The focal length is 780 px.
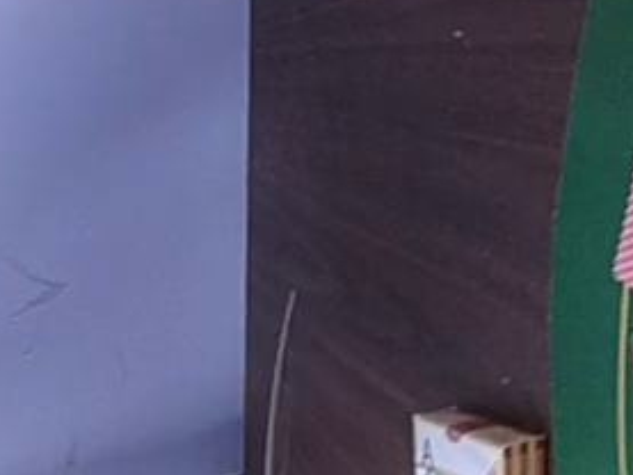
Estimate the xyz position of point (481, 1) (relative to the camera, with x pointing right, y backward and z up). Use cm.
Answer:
(6.5, -29.1, 9.2)

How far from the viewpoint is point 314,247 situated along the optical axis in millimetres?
469

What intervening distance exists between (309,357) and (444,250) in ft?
0.586

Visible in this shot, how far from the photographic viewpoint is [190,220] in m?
0.625

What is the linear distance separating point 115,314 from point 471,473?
0.414 m

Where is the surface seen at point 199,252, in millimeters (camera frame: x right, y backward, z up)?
(-96, -636, -12)

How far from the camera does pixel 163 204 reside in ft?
2.012

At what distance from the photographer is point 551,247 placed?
0.265m

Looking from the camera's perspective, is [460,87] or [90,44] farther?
[90,44]

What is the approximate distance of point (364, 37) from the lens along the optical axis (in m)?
0.385

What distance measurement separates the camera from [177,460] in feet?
2.241

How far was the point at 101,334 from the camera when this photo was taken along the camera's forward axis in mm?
627

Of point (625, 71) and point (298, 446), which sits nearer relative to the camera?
point (625, 71)

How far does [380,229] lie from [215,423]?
36.7 centimetres

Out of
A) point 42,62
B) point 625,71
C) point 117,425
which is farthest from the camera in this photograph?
point 117,425

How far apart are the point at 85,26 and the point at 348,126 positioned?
258mm

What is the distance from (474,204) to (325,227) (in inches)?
5.99

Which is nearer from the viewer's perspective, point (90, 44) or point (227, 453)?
point (90, 44)

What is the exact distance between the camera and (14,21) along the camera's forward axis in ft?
1.757

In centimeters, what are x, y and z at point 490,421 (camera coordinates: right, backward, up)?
(7.0, -29.8, -7.2)

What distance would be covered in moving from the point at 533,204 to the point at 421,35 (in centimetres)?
10.4

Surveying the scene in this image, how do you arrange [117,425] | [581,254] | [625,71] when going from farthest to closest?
[117,425] > [581,254] > [625,71]

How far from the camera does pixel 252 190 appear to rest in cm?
56.4
